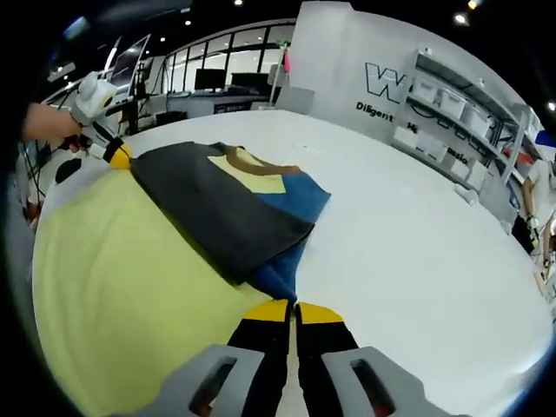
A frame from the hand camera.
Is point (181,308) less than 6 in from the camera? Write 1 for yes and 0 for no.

1

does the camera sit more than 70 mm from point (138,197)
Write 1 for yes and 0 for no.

1

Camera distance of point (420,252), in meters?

0.191 m from the camera.

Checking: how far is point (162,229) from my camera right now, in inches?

About 5.9 in.

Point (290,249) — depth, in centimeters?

It's roughly 15.3 cm from the lens.

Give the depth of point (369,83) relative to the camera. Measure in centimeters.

Its depth is about 177.6 cm.

